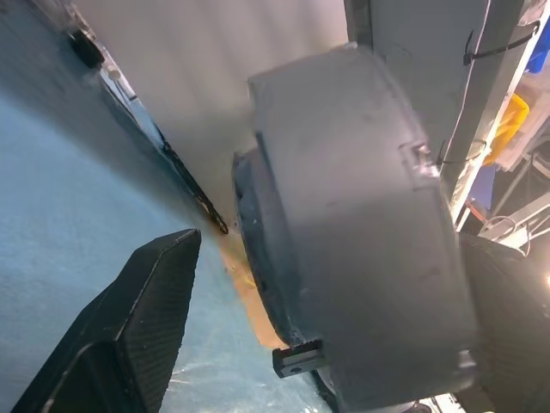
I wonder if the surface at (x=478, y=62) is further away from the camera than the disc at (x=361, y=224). yes
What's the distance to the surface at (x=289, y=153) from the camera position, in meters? That's 0.072 meters.
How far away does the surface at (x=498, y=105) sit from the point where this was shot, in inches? The surface at (x=498, y=105) sits about 15.7 inches away.
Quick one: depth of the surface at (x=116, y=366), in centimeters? Around 6.0 centimeters.
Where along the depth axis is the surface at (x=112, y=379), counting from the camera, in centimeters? Roughly 6.1 centimeters.
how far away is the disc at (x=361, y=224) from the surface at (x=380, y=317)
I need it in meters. ~0.019 meters
